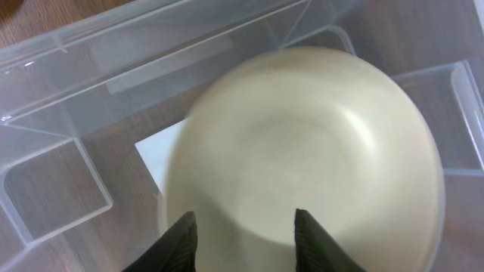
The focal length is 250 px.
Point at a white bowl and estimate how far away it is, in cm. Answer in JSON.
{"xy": [306, 137], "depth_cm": 22.5}
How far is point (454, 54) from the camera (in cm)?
29.4
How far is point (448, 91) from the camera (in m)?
0.292
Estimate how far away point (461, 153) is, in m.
0.296
